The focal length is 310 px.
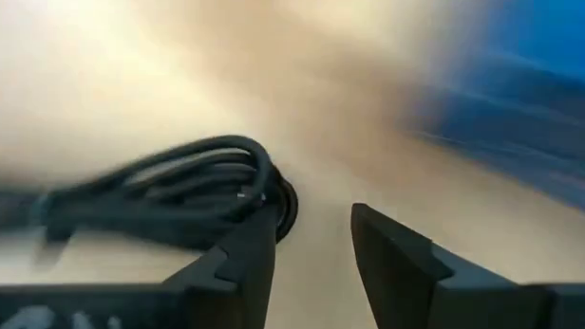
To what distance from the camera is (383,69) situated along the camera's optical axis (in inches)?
4.67

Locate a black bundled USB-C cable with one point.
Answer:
(178, 194)

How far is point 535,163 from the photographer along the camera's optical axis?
11.6cm

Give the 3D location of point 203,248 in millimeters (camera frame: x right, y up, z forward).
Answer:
(-33, -32, 115)

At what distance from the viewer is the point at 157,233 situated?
0.114m

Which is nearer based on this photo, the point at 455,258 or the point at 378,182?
the point at 455,258

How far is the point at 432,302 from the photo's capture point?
2.33 inches

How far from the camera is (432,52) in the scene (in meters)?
0.119

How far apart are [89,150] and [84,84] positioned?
0.026m

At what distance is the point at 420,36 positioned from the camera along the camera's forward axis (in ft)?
0.393

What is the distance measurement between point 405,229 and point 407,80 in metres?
0.064

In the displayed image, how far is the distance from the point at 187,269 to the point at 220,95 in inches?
2.96

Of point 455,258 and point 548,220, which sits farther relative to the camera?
point 548,220

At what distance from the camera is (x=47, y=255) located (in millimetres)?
114

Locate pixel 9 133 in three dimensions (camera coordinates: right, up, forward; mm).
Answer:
(-110, 12, 117)

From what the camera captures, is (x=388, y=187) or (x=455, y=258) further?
(x=388, y=187)

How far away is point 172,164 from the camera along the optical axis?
11.5cm

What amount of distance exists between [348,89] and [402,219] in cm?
5.3
